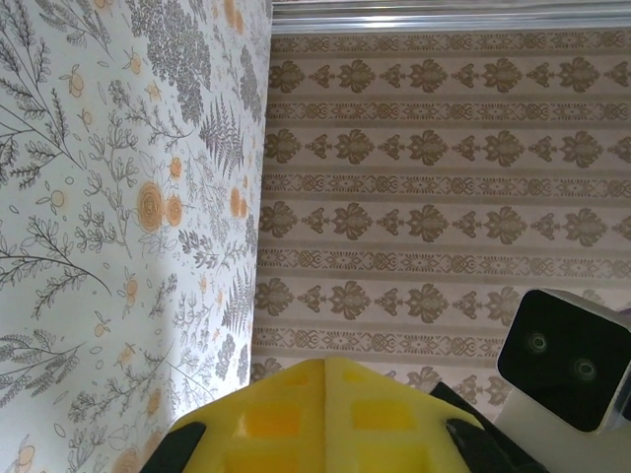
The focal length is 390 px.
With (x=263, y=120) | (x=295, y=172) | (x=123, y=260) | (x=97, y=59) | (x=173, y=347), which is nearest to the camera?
(x=97, y=59)

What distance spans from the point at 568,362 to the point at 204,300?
1.173 ft

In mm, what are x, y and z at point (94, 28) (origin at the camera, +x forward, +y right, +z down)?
(233, -138, -128)

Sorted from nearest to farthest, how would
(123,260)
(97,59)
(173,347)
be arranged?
(97,59)
(123,260)
(173,347)

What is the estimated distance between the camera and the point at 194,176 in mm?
386

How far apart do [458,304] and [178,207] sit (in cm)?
50.5

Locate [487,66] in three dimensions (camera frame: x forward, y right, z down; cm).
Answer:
(71.3, 31.6, -32.0)

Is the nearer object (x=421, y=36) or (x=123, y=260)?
(x=123, y=260)

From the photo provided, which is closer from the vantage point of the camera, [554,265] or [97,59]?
[97,59]

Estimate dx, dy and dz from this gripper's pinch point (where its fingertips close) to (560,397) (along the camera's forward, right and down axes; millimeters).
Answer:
(47, 88, 25)

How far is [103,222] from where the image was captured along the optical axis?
0.809 feet

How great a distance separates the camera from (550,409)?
143 mm

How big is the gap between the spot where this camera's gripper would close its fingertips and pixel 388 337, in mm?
601

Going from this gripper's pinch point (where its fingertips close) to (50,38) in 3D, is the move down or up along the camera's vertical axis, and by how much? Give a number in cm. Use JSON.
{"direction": "up", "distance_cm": 13.9}

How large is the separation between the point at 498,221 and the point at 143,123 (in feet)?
1.96

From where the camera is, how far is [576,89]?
0.69 metres

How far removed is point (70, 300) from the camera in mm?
220

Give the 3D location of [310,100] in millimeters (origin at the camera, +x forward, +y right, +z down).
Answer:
(736, -17, -263)

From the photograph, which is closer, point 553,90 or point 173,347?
point 173,347

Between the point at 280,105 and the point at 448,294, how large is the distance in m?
0.47

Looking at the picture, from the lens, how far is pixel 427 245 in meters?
0.68

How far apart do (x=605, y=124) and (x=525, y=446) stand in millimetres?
732

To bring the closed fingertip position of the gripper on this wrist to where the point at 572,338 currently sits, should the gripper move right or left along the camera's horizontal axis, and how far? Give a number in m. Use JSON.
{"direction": "right", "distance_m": 0.092}

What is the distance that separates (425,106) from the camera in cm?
71.4

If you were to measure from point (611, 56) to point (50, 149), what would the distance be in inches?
34.80

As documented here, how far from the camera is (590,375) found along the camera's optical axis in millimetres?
134

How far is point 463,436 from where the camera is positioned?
0.199 ft
